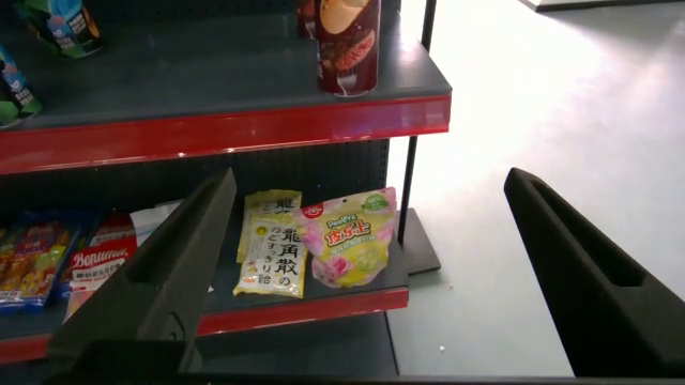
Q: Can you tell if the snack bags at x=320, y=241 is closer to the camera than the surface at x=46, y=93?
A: no
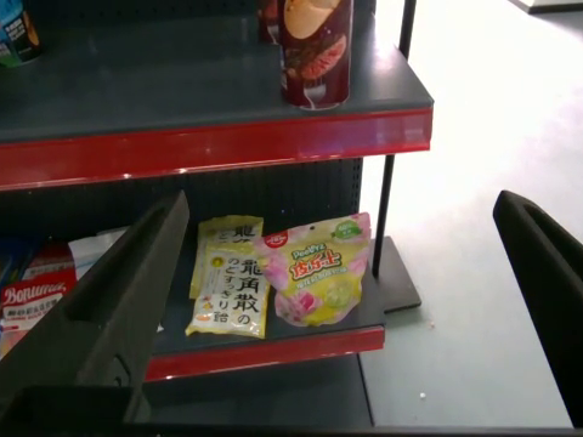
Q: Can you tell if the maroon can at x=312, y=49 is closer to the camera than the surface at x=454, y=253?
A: yes
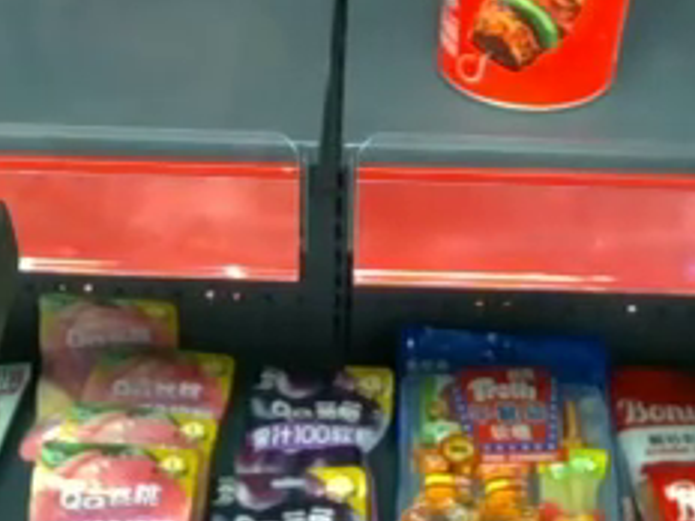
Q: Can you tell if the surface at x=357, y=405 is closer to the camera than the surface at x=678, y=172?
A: no
